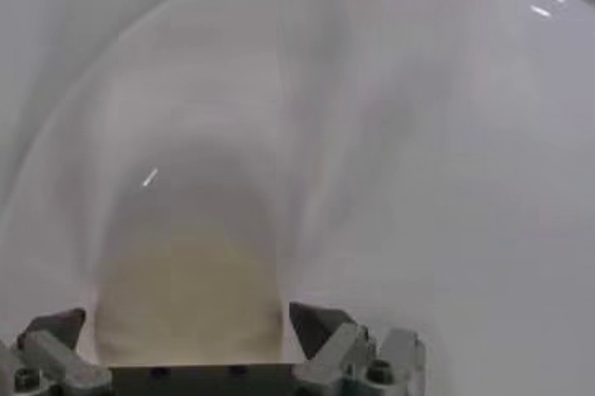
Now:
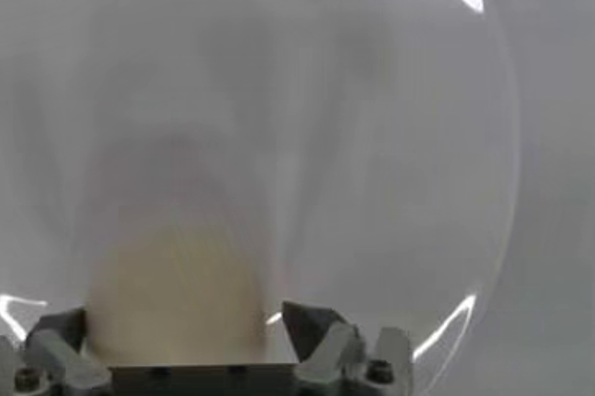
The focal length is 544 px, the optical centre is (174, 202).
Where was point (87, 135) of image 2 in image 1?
[298, 295]
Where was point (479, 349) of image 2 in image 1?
out of view
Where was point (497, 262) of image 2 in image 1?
out of view
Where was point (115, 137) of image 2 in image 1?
[324, 302]
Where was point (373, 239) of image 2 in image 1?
out of view
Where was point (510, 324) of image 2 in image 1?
out of view
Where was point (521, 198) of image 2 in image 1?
out of view
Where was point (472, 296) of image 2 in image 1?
out of view
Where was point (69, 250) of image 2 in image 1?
out of view
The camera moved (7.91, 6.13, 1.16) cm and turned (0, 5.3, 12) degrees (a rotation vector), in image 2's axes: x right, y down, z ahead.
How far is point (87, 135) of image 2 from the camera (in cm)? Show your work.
In image 1: (298, 295)
Lens distortion: small
Corrected for the turn = (298, 295) rotated by (0, -5.3, -12) degrees = (263, 271)
Shift in x = 263 − 87 = 176 px
Pixels from centre = 263 − 174 = 89 px
Depth = (focal length × move right − pixels from centre × move ahead) ÷ shift = (544 × 7.91 − 89 × 1.16) ÷ 176 = (4303.04 − 103.24) ÷ 176 = 4199.8 ÷ 176 = 23.9 cm
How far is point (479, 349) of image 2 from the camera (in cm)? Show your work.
In image 1: out of view, so can't triangulate
Depth by eye ≈ 25.5 cm
